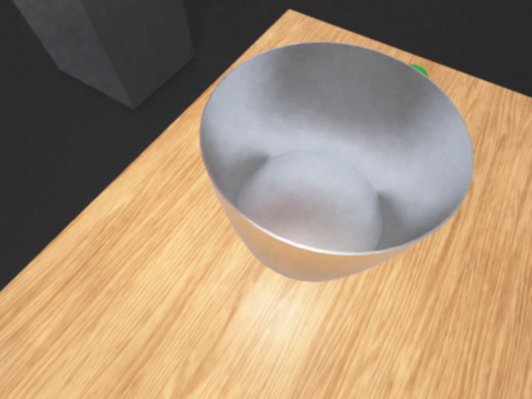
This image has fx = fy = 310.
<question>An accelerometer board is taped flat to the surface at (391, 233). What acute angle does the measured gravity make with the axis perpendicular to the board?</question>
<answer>80 deg.</answer>
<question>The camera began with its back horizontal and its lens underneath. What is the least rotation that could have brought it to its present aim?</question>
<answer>29 deg.</answer>
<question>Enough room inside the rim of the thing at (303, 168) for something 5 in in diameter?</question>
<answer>Yep.</answer>
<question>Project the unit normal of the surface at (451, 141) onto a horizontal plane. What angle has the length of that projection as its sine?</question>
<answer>87 deg.</answer>
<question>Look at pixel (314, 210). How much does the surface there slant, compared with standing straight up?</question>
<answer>90 deg.</answer>
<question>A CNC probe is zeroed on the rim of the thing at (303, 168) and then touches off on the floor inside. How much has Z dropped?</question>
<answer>5 in.</answer>
